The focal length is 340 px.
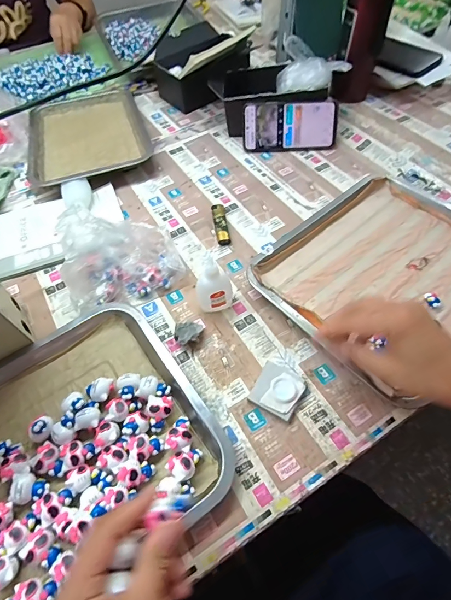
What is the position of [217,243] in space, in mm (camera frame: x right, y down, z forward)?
(-12, -82, 505)

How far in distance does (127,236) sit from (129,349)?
150 millimetres

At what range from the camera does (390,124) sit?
597mm

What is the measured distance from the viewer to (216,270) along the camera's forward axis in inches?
15.31

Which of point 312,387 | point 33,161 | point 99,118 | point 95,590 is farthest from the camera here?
point 99,118

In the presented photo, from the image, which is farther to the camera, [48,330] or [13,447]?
[48,330]

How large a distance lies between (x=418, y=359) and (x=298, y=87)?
503 millimetres

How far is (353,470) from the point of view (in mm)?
921

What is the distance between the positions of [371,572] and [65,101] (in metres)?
0.940

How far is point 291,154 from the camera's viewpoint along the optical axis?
61.0cm

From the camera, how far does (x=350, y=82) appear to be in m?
0.622

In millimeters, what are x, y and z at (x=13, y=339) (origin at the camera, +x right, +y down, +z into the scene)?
(-232, 43, 376)

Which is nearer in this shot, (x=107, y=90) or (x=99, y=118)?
(x=99, y=118)

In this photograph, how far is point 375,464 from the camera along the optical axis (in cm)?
92.6

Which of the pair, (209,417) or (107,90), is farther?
(107,90)

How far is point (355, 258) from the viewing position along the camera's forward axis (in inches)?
18.54

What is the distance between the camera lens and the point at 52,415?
1.236ft

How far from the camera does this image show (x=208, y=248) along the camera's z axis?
50.2 cm

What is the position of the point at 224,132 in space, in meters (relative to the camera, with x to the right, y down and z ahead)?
(-0.003, -0.319, 0.653)

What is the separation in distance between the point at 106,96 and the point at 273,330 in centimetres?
63.0

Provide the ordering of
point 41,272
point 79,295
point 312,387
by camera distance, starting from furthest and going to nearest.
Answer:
point 41,272, point 79,295, point 312,387

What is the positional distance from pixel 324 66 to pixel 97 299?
0.510m

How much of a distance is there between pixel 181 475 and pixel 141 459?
45 mm
